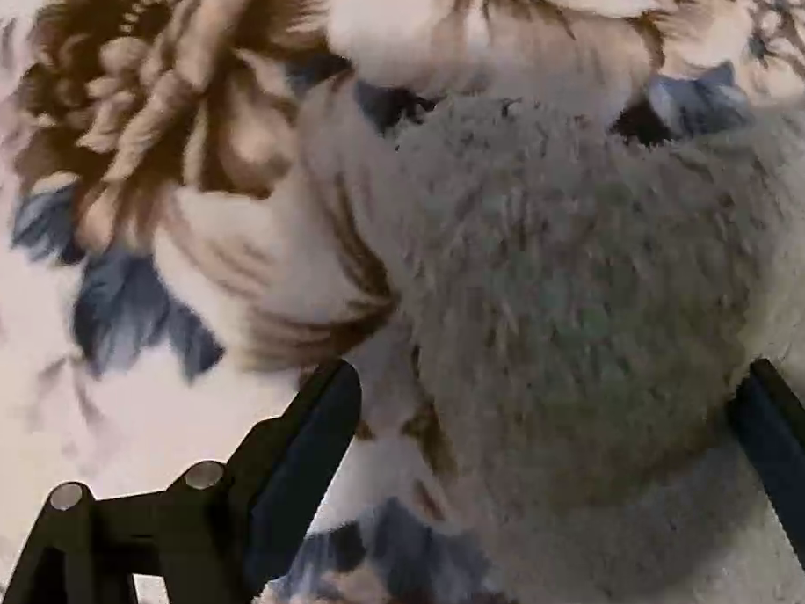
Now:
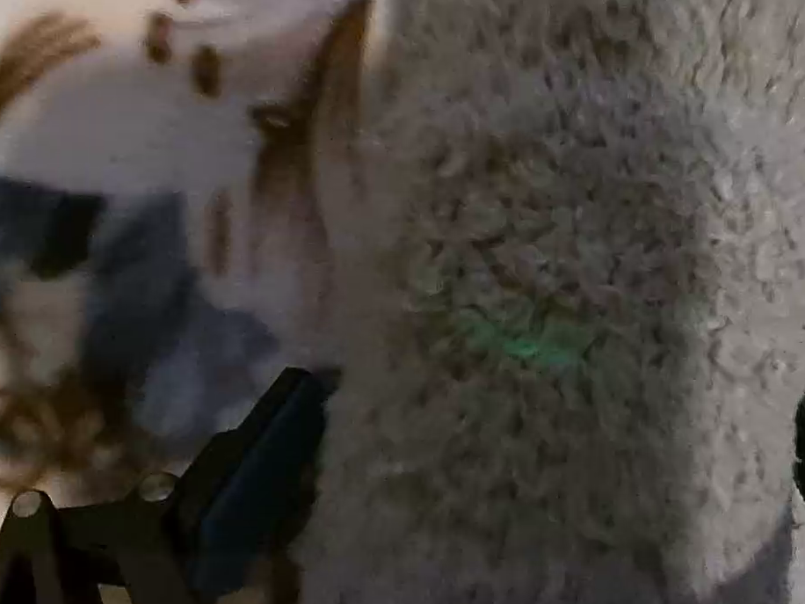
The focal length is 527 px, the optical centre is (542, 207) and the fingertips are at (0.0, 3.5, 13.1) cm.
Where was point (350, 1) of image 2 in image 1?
[407, 324]
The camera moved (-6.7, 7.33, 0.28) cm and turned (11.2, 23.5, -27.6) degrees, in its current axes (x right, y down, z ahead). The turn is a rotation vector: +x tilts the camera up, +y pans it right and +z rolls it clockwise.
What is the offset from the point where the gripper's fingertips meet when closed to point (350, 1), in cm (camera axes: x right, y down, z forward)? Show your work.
In image 1: (407, 324)
Lens distortion: too large to triangulate
Depth: about 11.5 cm
Right of the camera: about -4.7 cm
Down from the camera: about -5.0 cm
Offset = (right, down, depth) - fingertips = (-4.7, -5.0, 11.5) - (0.0, 3.5, 13.1) = (-4.7, -8.5, -1.6) cm
Between the fingers? no
